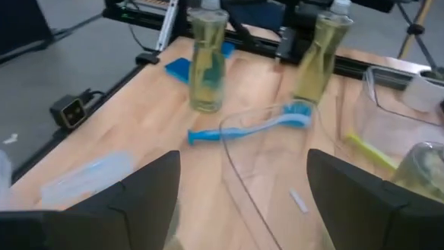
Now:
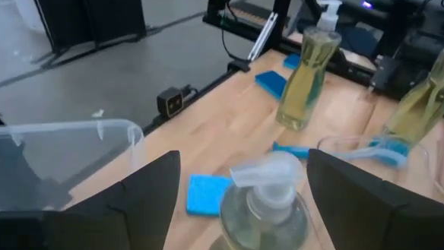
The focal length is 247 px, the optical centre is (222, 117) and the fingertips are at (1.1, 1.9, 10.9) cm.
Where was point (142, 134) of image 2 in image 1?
[8, 162]
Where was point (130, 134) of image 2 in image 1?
out of view
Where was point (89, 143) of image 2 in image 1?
out of view
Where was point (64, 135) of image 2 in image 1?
out of view
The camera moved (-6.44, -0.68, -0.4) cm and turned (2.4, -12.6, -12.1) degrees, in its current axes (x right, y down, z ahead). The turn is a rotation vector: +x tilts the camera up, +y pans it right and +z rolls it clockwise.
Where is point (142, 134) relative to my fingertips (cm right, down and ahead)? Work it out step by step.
Same point in image 1: (8, 162)
Lens distortion: small
Corrected for the turn = (8, 162) rotated by (-2.4, 12.6, 12.1) degrees = (83, 131)
Disparity in x = 83 - 142 = -59 px
Pixels from centre = 83 - 222 = -139 px
Depth = (focal length * move right - pixels from centre * move ahead) / disparity = (247 * (-6.44) - (-139) * (-0.4)) / (-59) = (-1590.68 - 55.6) / (-59) = -1646.28 / (-59) = 27.9 cm
Right of the camera = (x - centre x) * depth / focal length = (142 - 222) * 27.9 / 247 = -9.0 cm
Down from the camera = (y - centre y) * depth / focal length = (134 - 117) * 27.9 / 247 = 1.9 cm
From the fingertips = (right, down, depth) - fingertips = (-9.0, 1.9, 27.9) - (1.1, 1.9, 10.9) = (-10.1, 0.0, 17.0) cm
Would the fingertips close on that exact spot? no
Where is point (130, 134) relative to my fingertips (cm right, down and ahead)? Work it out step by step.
Same point in image 1: out of view, so can't triangulate
Depth by eye ~ 27.9 cm
Right of the camera = (x - centre x) * depth / focal length = (130 - 222) * 27.9 / 247 = -10.4 cm
Down from the camera = (y - centre y) * depth / focal length = (134 - 117) * 27.9 / 247 = 1.9 cm
From the fingertips = (right, down, depth) - fingertips = (-10.4, 1.9, 27.9) - (1.1, 1.9, 10.9) = (-11.5, 0.0, 17.0) cm
Would the fingertips close on that exact spot? no
